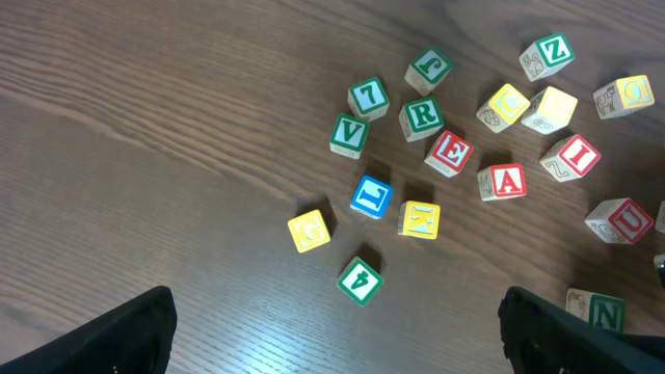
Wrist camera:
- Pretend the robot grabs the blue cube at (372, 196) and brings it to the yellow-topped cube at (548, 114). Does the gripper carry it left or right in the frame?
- right
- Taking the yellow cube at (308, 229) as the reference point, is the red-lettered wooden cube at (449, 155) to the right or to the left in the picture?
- right
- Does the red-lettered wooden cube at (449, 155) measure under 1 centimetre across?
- nope
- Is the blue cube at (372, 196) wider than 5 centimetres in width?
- nope
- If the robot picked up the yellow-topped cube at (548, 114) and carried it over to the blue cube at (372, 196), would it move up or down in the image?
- down
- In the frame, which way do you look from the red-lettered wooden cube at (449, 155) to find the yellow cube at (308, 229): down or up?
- down
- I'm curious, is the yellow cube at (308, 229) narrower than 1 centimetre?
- nope
